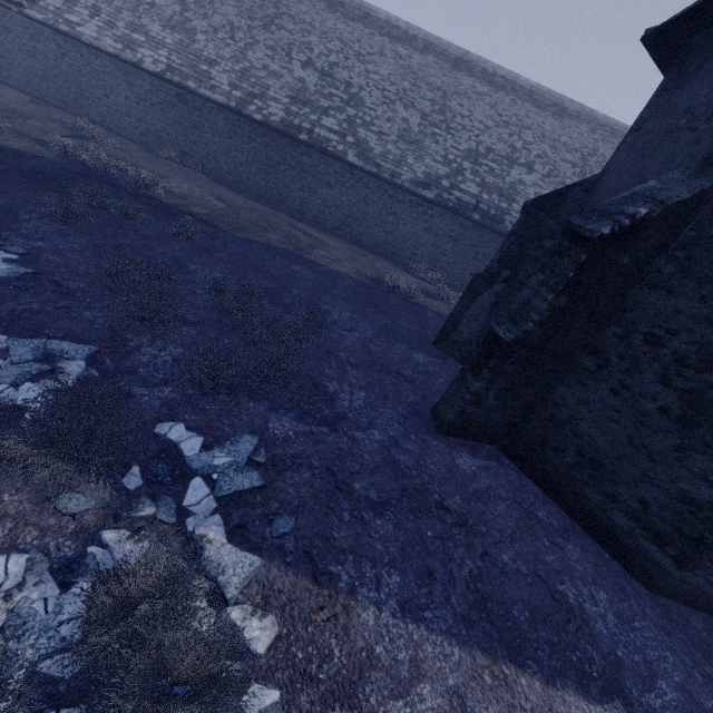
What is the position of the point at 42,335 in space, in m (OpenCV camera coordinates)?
(-4.46, -0.29, 5.07)

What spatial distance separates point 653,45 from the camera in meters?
6.61

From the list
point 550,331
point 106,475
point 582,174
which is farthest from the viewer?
point 582,174

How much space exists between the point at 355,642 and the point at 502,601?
2.09 metres

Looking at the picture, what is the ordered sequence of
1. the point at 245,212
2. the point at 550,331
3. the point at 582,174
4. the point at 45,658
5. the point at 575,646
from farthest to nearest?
the point at 582,174 → the point at 245,212 → the point at 550,331 → the point at 575,646 → the point at 45,658

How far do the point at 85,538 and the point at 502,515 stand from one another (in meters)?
5.47

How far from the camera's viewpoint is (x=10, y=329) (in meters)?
5.02

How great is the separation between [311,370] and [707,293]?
239 inches

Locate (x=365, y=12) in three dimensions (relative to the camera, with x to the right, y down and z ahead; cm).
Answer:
(46, -1678, 1741)

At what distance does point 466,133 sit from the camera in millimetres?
16312

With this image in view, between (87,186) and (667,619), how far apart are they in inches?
615

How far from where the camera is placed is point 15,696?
2438 mm

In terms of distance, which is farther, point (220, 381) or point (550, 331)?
point (550, 331)

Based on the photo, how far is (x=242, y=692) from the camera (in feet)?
8.94

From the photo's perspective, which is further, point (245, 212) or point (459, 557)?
point (245, 212)

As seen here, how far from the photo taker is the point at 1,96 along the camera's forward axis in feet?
45.8

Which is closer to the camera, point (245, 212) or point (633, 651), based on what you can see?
point (633, 651)

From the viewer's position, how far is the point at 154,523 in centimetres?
370

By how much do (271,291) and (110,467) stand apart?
5.82 metres

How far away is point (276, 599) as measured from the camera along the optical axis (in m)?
3.55

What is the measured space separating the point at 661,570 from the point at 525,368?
3.55m

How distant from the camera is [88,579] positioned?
304 centimetres

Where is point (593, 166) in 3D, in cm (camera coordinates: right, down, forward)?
(1119, -897, 1684)
